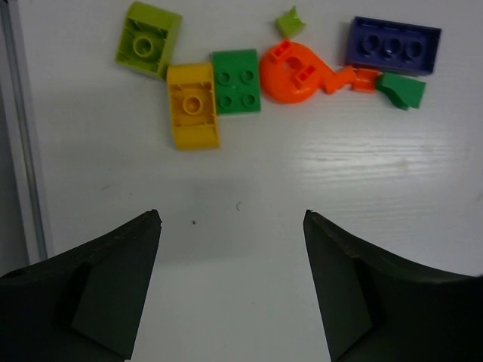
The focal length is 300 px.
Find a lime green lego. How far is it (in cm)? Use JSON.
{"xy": [149, 30], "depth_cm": 20.2}
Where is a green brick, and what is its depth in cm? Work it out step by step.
Position in the image: (235, 67)
Edge pixels: (233, 51), (239, 111)
Size in the image = √((239 - 233)² + (111 - 51)²) = 60 px
Real size ≈ 4.3 cm
Distance from the camera = focal length · real size / size in the image = 300 · 4.3 / 60 = 21.5 cm
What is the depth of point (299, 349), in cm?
25.2
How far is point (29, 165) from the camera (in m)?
0.234
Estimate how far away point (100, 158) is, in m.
0.228
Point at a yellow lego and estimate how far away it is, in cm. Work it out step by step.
Position in the image: (190, 81)
Edge pixels: (189, 64), (196, 149)
Size in the image = √((196 - 189)² + (149 - 64)²) = 85 px
Real size ≈ 5.9 cm
Distance from the camera = focal length · real size / size in the image = 300 · 5.9 / 85 = 20.8 cm
